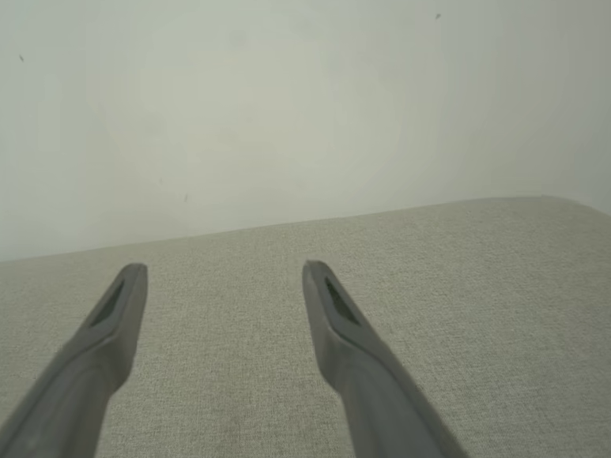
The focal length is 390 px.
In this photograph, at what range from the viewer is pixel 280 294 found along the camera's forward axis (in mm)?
322

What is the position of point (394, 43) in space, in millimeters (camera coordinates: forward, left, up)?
(559, -115, 244)

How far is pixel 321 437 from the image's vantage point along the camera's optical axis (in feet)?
0.677

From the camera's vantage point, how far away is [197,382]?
0.238 metres

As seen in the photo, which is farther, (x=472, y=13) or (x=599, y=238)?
(x=472, y=13)

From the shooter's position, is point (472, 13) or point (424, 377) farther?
point (472, 13)

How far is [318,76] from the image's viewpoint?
0.561 meters

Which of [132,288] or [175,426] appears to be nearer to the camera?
[132,288]

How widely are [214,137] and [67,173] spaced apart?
0.793 ft

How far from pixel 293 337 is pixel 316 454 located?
0.087 m

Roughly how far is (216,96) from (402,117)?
0.266 meters

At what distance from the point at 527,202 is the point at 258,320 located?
364 mm

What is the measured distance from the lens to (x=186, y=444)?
201 millimetres

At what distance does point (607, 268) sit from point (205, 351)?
1.059 feet

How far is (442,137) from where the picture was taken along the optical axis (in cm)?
61.3

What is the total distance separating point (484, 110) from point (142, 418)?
0.593 meters

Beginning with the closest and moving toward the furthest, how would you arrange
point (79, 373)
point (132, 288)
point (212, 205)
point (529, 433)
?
1. point (79, 373)
2. point (132, 288)
3. point (529, 433)
4. point (212, 205)

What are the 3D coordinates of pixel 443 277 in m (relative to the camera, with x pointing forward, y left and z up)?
(0.336, -0.111, -0.041)

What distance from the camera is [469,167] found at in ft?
2.082

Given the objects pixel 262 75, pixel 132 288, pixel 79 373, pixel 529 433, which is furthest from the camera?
pixel 262 75

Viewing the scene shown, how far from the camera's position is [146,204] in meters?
0.598

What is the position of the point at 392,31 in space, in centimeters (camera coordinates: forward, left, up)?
(55.2, -11.0, 25.7)

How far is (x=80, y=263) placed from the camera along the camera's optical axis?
413mm
